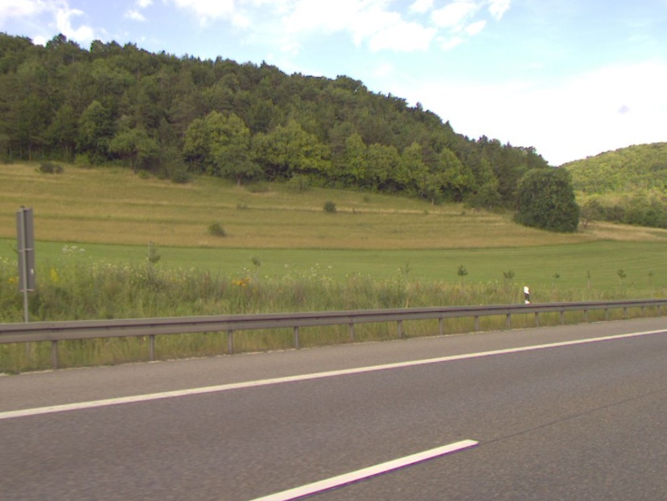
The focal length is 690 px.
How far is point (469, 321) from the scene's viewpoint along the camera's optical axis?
75.5 feet

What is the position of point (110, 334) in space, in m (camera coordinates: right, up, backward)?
(-3.97, -1.43, -11.81)

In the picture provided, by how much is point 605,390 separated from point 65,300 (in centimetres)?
1199

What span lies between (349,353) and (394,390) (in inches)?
188

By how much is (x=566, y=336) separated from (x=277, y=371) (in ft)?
35.5

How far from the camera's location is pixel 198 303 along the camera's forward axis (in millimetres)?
19384

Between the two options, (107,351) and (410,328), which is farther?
(410,328)

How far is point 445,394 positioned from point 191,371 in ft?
12.9

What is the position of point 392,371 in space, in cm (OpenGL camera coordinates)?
(92, -188, -1126)

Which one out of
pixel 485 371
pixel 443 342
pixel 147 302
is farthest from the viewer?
pixel 147 302

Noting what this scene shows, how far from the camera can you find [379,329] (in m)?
19.5

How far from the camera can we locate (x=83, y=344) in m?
14.0

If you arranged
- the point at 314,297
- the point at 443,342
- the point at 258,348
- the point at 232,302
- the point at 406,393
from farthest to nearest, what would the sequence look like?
the point at 314,297, the point at 232,302, the point at 443,342, the point at 258,348, the point at 406,393

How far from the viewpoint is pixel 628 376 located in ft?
37.4

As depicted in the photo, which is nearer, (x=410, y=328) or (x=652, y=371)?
(x=652, y=371)

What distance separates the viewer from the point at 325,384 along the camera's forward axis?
9.78 metres

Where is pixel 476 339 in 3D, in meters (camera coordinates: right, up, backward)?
(3.47, -2.15, -17.71)

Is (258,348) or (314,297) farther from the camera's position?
(314,297)

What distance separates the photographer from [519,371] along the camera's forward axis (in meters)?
11.8

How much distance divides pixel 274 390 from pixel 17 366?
15.3 ft

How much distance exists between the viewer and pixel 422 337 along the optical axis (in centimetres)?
1889

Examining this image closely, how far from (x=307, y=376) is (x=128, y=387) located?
286 centimetres

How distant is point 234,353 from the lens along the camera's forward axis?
1398 centimetres
